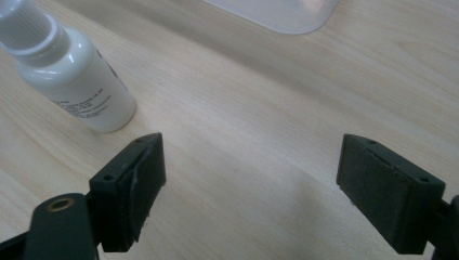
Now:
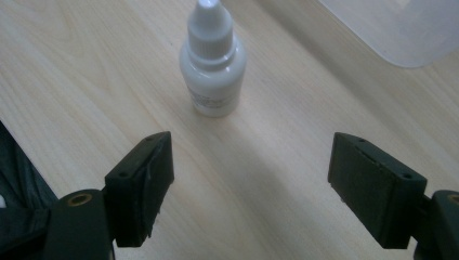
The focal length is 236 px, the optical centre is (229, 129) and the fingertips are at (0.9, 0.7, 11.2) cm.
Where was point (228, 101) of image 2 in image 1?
[102, 103]
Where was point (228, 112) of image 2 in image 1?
[125, 121]
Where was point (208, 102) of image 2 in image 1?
[76, 109]
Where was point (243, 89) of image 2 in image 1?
[137, 96]
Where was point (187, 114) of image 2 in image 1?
[83, 136]
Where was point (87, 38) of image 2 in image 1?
out of view
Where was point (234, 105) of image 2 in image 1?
[130, 113]
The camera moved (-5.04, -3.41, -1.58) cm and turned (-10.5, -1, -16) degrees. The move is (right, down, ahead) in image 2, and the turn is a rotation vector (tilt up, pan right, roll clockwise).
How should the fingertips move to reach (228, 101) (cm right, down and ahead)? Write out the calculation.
Same point in image 1: (102, 103)
Lens distortion: small
Without the rotation = (102, 103) rotated by (10.5, 1, 16) degrees = (120, 23)
Shift in x = 120 - 228 = -108 px
Pixels from centre = 120 - 229 = -109 px
Depth = (focal length * move right - pixels from centre * move ahead) / shift = (236 * (-5.04) - (-109) * (-1.58)) / (-108) = (-1189.44 - 172.22) / (-108) = -1361.66 / (-108) = 12.6 cm
Right of the camera = (x - centre x) * depth / focal length = (228 - 229) * 12.6 / 236 = -0.1 cm
Down from the camera = (y - centre y) * depth / focal length = (101 - 129) * 12.6 / 236 = -1.5 cm
Offset = (right, down, depth) - fingertips = (-0.1, -1.5, 12.6) - (0.9, 0.7, 11.2) = (-1.0, -2.2, 1.4) cm
Between the fingers? no
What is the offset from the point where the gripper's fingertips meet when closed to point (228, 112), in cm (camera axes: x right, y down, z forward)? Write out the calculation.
Same point in image 1: (125, 121)
Lens distortion: small
Without the rotation = (125, 121) rotated by (10.5, 1, 16) degrees = (139, 49)
Shift in x = 139 - 228 = -89 px
Pixels from centre = 139 - 229 = -90 px
Depth = (focal length * move right - pixels from centre * move ahead) / shift = (236 * (-5.04) - (-90) * (-1.58)) / (-89) = (-1189.44 - 142.2) / (-89) = -1331.64 / (-89) = 15.0 cm
Right of the camera = (x - centre x) * depth / focal length = (228 - 229) * 15.0 / 236 = -0.1 cm
Down from the camera = (y - centre y) * depth / focal length = (112 - 129) * 15.0 / 236 = -1.1 cm
Offset = (right, down, depth) - fingertips = (-0.1, -1.1, 15.0) - (0.9, 0.7, 11.2) = (-1.0, -1.8, 3.8) cm
Between the fingers? no
